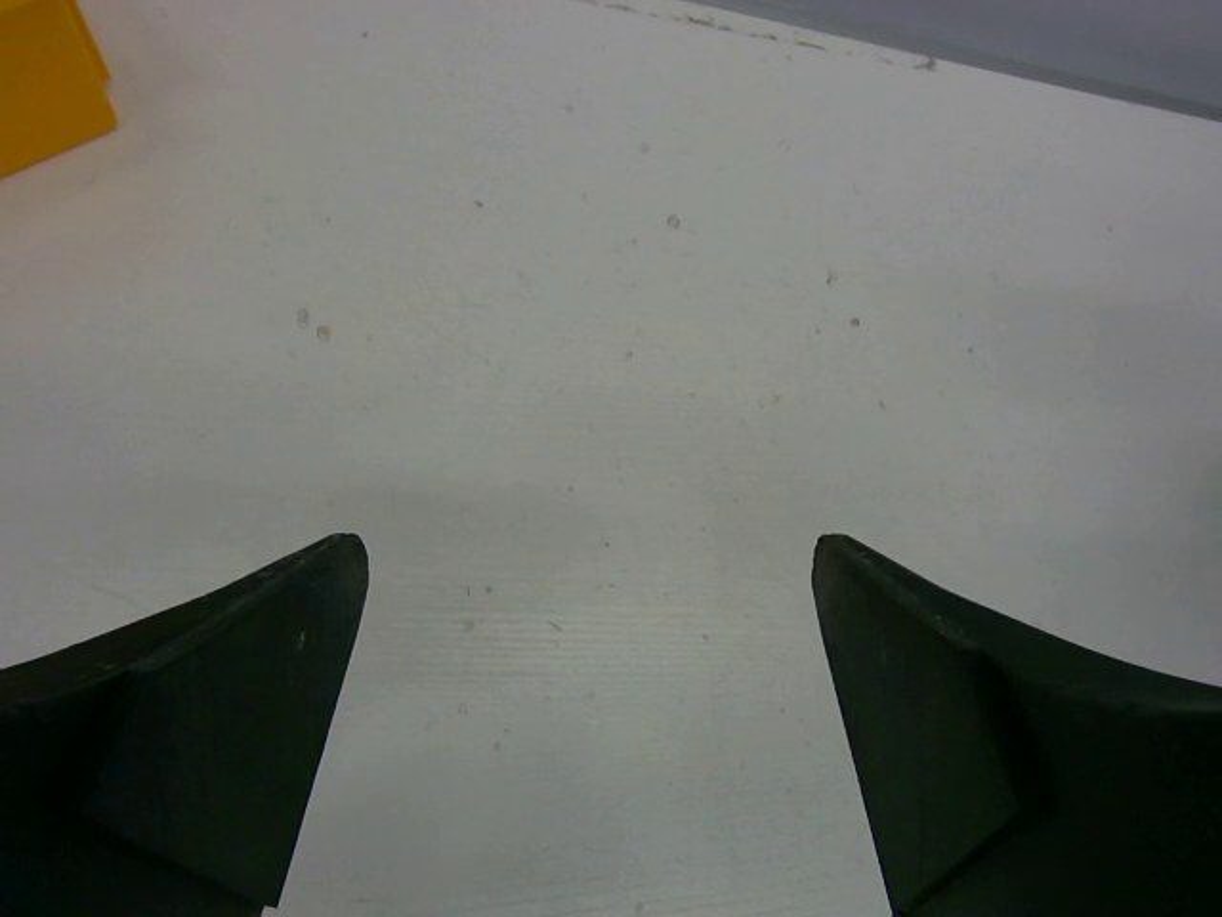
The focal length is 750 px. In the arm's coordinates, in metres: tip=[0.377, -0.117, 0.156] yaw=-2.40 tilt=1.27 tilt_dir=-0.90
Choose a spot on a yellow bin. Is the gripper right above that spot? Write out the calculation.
Yellow bin: pixel (52, 67)
Going straight down, the gripper lands at: (500, 690)
Offset right in the picture ≈ -0.193 m
Offset up in the picture ≈ 0.217 m
Picture right, in the arm's axes = (cos(yaw), sin(yaw)) = (cos(-2.40), sin(-2.40)) = (-0.737, -0.675)
Picture up, in the arm's axes = (-sin(yaw), cos(yaw)) = (0.675, -0.737)
Move = offset right × picture right + offset up × picture up = -0.193 × (-0.737, -0.675) + 0.217 × (0.675, -0.737) = (0.289, -0.030) m
New position = tip + move = (0.377, -0.117) + (0.289, -0.030) = (0.666, -0.147) m
Distance to move = √(0.289² + (-0.030)²) = 0.291 m
Lined up (within 0.02 m)? 0.291 ≥ 0.02, so no
